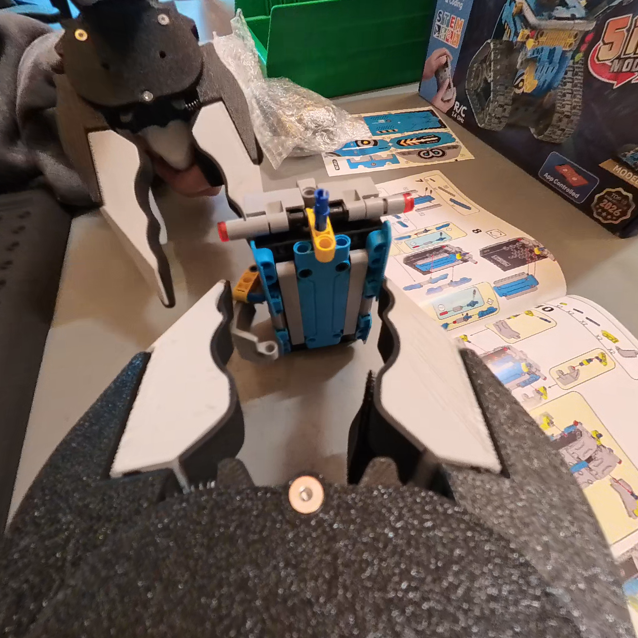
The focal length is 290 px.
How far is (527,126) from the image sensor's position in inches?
11.53

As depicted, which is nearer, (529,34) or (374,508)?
(374,508)

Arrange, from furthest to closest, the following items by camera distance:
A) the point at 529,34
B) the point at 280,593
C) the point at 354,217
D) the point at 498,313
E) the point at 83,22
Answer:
the point at 529,34 → the point at 498,313 → the point at 83,22 → the point at 354,217 → the point at 280,593

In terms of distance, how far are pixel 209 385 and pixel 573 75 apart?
1.203 feet

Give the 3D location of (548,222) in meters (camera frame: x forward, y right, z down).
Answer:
(0.274, 0.211, -0.091)

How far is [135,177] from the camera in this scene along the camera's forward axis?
0.514ft

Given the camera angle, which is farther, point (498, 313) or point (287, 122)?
point (287, 122)

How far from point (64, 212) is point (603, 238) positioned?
50.0cm

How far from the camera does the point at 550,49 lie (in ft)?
0.819

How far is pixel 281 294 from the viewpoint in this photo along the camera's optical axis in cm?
13.3

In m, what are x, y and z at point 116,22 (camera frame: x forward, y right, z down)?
(0.147, -0.110, -0.160)

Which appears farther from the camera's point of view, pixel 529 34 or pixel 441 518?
pixel 529 34

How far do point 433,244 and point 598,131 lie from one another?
0.540ft

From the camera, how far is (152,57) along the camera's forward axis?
0.496 ft

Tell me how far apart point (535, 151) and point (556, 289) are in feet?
0.551

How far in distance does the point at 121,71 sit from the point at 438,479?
0.759ft

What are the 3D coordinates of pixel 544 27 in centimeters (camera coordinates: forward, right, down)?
(24.6, 19.1, -25.0)

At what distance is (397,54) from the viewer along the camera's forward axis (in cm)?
38.8

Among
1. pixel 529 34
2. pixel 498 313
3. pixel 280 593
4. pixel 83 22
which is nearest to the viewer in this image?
pixel 280 593

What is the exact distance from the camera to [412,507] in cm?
5.1

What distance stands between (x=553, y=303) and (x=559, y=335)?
3.4 centimetres

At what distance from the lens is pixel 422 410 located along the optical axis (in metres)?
0.073

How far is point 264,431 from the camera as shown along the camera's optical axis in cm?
17.9
